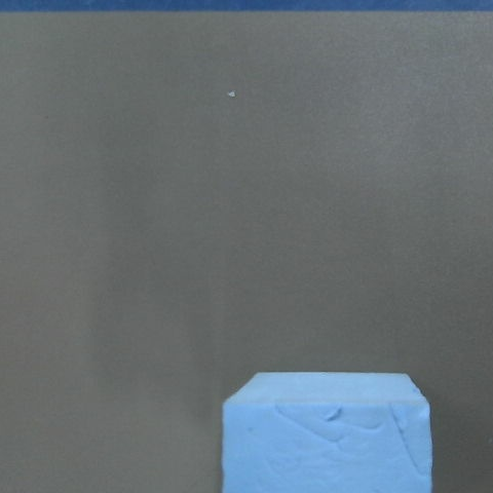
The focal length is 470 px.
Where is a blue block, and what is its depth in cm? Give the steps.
Position in the image: (305, 431)
Edges: (224, 432), (429, 432)
Size in pixels = 429 - 224 = 205 px
True size ~ 5.9 cm
Depth = focal length * true size / size in pixels = 470 * 5.9 / 205 = 13.5 cm
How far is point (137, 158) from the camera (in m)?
0.211
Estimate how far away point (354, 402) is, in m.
0.140
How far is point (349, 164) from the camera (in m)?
0.204
